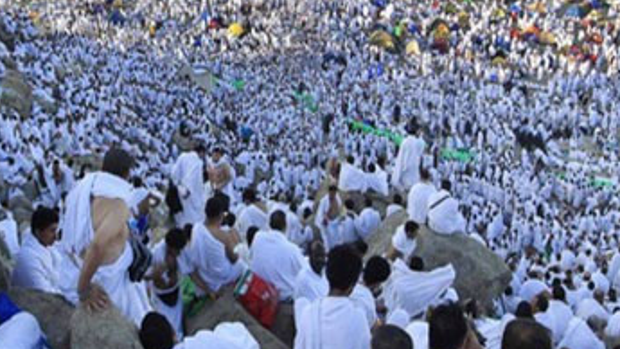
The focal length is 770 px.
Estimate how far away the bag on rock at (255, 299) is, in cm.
491.8
